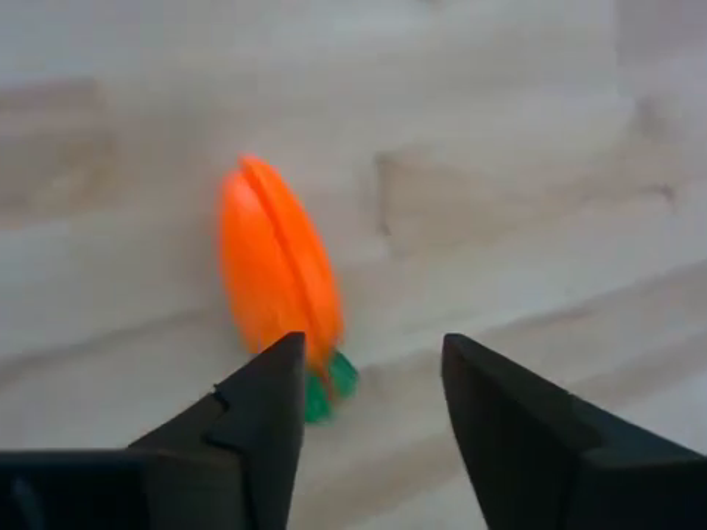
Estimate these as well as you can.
Compute the norm of the vector from the surface at (19, 326) to the surface at (335, 146). No need to be exact. 129 mm.
how far the orange carrot at (280, 287) from the surface at (570, 105)
No need to be exact. 155 mm.
Where along the depth axis is the orange carrot at (280, 287), counting from the camera? No need to be exact. 150 mm.
Report the depth value at the surface at (660, 140). No need to be exact. 235 mm.
depth of the surface at (335, 146)
No need to be exact. 181 mm.
